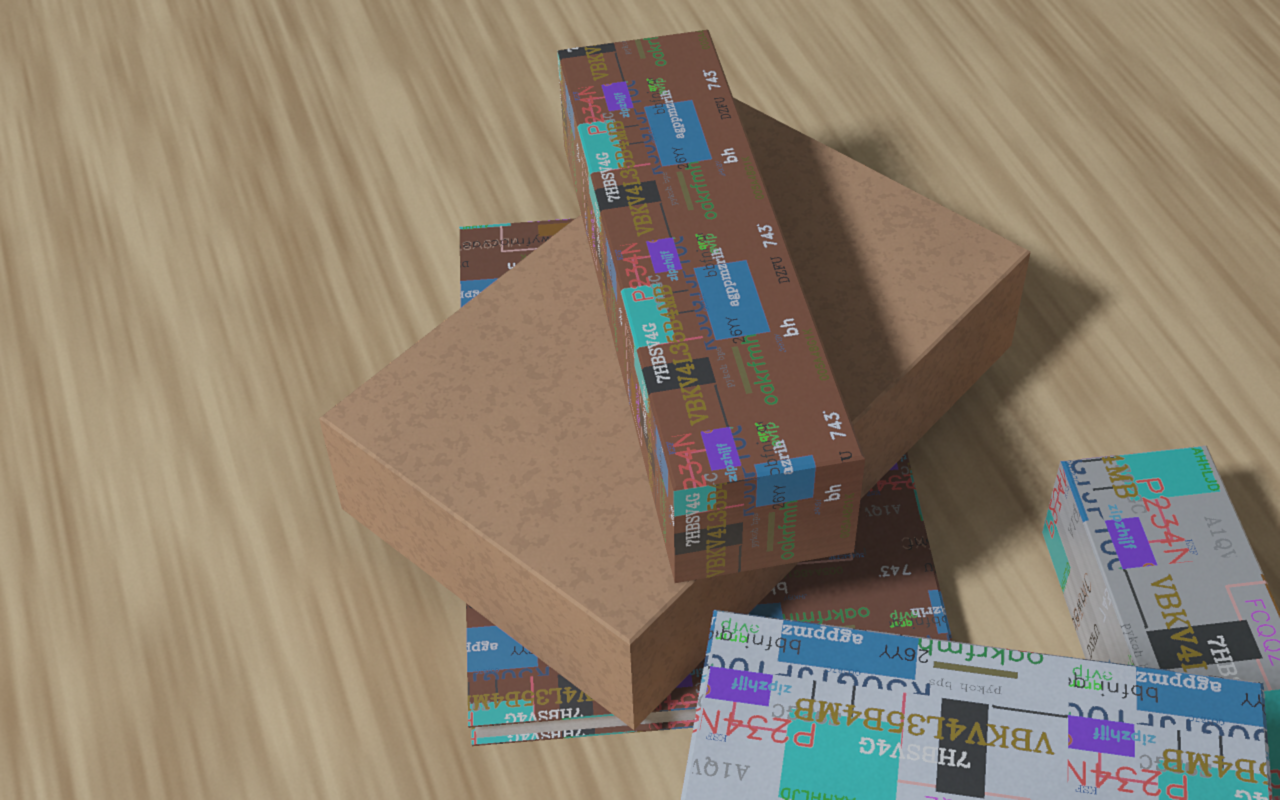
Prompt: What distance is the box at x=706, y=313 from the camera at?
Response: Roughly 0.455 m.

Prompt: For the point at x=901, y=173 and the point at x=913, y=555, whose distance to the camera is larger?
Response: The point at x=901, y=173.

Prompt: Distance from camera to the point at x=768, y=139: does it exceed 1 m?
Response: No.

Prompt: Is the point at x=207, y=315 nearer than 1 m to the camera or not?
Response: Yes.

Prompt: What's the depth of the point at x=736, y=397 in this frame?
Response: Roughly 0.435 m.

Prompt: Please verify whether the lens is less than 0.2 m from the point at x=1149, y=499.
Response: No.

